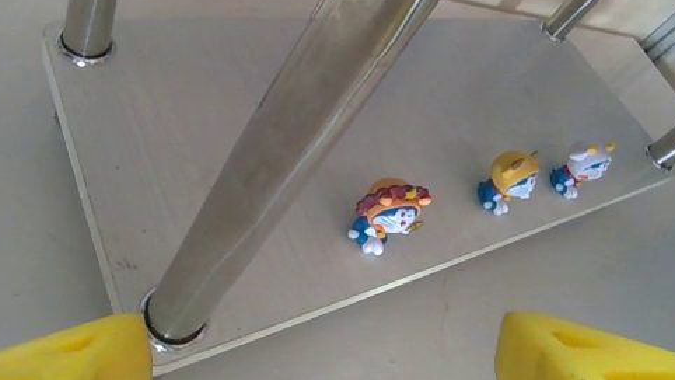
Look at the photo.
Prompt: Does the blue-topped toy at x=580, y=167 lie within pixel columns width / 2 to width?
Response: yes

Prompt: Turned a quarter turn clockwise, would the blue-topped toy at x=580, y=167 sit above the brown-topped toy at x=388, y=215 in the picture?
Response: no

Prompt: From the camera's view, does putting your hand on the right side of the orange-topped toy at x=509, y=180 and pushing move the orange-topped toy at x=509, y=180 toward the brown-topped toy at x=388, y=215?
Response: yes

